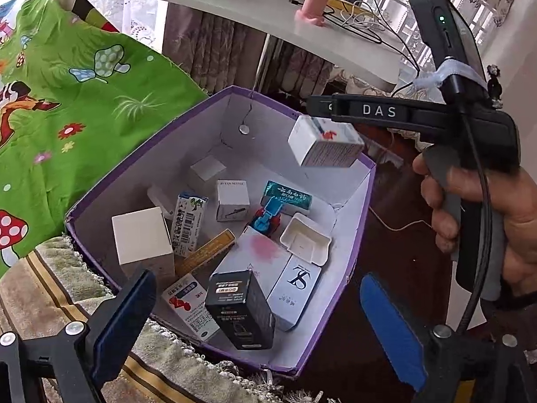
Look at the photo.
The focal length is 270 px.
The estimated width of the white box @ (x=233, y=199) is 1.6 in.
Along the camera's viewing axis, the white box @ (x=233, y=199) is 13.8 in out.
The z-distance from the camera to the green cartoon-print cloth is 11.4 in.
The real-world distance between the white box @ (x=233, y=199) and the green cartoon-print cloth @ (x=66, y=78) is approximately 11.8 in.
